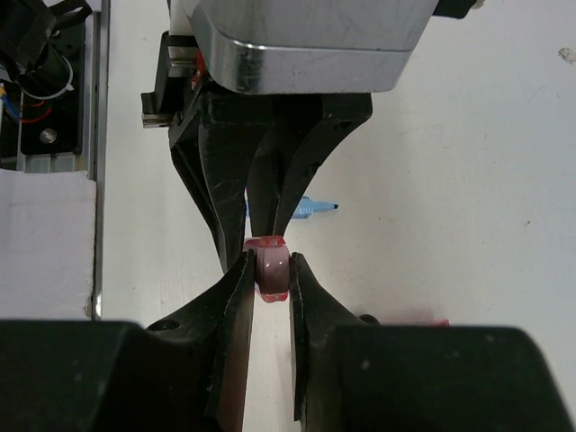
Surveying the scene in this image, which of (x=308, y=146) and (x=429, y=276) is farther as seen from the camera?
(x=429, y=276)

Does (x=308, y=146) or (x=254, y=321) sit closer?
(x=308, y=146)

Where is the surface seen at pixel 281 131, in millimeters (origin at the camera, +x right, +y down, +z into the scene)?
(-3, -37, 146)

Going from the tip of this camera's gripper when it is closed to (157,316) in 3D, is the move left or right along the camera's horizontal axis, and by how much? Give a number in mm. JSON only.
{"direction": "left", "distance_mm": 143}

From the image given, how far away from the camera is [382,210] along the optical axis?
1.441ft

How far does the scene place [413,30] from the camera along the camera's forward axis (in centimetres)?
6.4

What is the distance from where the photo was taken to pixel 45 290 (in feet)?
1.32

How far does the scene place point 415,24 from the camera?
62 mm

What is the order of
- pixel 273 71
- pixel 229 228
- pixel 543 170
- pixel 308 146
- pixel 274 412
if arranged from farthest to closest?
pixel 543 170 > pixel 274 412 > pixel 229 228 > pixel 308 146 > pixel 273 71

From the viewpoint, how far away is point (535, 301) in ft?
1.39

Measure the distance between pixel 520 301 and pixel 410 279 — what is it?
0.14 m

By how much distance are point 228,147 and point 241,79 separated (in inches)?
2.26

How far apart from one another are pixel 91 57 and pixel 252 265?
47.9 centimetres

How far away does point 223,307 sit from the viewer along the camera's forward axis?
88mm

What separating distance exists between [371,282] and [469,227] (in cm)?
14.5

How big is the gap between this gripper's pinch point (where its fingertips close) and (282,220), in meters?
0.03

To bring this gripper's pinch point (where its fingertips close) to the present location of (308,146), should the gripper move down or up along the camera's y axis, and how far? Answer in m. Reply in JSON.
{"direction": "up", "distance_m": 0.045}

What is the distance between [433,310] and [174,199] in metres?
0.34

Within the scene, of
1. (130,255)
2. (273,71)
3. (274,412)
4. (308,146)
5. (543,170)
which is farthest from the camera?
(543,170)

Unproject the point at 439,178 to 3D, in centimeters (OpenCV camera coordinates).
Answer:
(19.4, -5.5, 45.1)

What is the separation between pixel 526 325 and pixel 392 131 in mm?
287

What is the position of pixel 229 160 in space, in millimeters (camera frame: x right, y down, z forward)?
(-21, -22, 127)

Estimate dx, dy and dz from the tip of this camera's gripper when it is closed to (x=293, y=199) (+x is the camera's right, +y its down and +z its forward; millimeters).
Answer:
(9, -27, 17)

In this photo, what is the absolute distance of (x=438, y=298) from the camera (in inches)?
16.54

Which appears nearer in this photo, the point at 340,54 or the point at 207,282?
the point at 340,54

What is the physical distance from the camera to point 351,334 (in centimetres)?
3.4

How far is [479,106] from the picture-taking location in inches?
18.69
